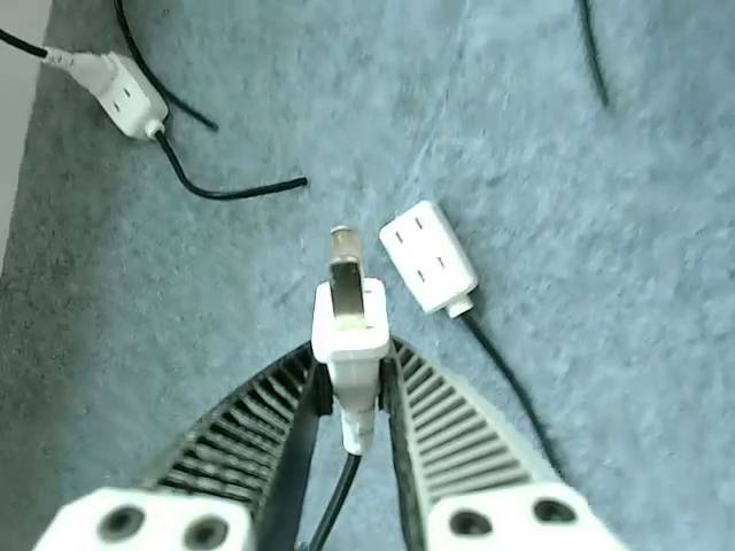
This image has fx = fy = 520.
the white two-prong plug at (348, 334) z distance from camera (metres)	0.107
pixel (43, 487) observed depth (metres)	0.391
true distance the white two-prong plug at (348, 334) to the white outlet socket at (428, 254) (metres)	0.149
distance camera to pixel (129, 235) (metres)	0.349
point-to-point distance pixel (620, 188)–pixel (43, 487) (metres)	0.439
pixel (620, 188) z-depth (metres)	0.235
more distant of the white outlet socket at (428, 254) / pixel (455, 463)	white outlet socket at (428, 254)
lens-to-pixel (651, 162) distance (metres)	0.230
